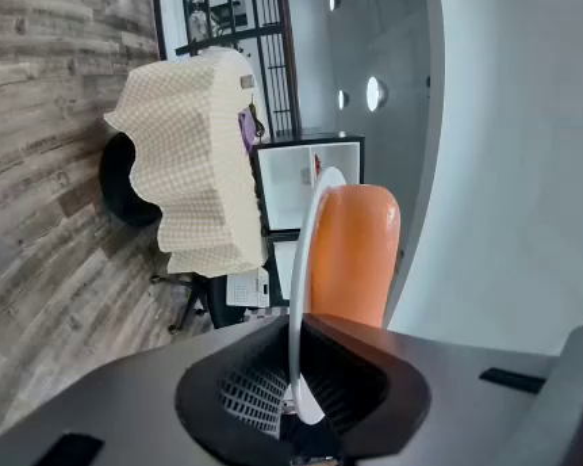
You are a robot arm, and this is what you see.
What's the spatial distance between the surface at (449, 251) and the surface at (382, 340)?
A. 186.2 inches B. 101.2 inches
B
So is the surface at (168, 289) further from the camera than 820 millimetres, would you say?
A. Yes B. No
A
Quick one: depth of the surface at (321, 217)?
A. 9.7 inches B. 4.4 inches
B
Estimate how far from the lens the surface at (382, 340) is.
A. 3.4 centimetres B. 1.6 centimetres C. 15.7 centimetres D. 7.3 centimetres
D
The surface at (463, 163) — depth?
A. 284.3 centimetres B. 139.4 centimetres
B
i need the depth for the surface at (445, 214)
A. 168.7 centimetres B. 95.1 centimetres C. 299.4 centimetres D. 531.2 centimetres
A
